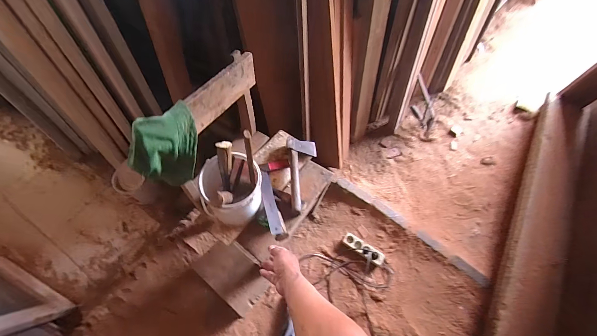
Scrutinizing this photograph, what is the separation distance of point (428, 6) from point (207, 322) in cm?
166.6

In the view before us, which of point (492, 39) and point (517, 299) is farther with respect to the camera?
point (492, 39)

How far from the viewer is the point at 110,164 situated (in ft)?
5.30

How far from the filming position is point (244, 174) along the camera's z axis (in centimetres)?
94.2

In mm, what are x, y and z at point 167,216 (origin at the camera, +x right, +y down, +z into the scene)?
(-783, 287, 1606)

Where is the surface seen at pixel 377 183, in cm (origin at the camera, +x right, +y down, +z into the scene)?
(45.2, 8.7, 154.5)

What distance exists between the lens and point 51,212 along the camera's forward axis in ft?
5.34

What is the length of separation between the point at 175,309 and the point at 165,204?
61.5 centimetres

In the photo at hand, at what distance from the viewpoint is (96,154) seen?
1.61 m

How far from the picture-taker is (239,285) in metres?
1.10

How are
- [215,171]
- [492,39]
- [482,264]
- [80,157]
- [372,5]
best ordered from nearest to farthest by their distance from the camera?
1. [215,171]
2. [372,5]
3. [482,264]
4. [80,157]
5. [492,39]

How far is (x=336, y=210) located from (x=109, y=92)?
1244 millimetres

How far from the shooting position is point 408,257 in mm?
1339

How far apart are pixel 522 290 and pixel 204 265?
1.27 metres

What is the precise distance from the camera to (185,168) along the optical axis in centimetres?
141.5

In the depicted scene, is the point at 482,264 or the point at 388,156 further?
the point at 388,156

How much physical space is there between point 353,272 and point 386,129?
92.0 centimetres

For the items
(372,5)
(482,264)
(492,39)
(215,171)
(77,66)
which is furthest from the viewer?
(492,39)

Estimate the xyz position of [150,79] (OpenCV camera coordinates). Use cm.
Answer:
(-79.0, -47.2, 143.6)

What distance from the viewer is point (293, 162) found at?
101.3cm

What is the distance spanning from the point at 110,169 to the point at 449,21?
7.003 ft

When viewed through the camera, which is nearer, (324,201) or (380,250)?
(380,250)

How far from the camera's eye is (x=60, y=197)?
5.377ft
